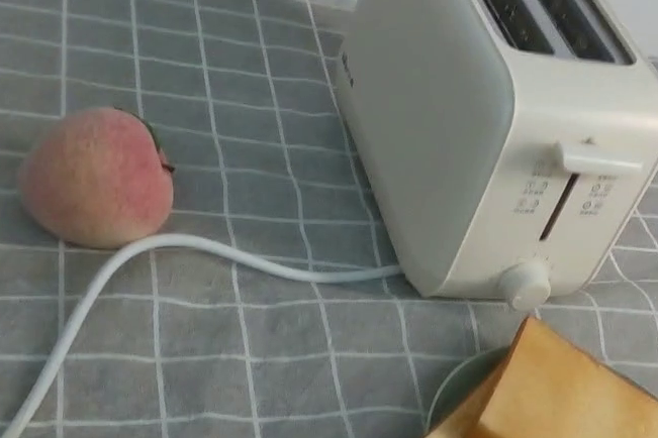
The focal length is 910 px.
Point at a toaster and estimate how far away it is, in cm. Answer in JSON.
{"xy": [503, 98], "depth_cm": 46.2}
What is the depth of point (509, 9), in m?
0.536
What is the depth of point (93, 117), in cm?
47.6
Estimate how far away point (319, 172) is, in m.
0.619
